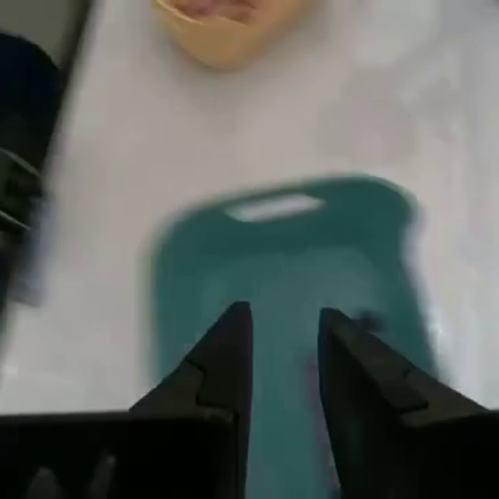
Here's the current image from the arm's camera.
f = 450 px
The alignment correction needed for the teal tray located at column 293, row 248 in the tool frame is 2.3 centimetres to the right and 4.6 centimetres down.
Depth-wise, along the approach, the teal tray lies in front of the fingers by 18.1 centimetres.
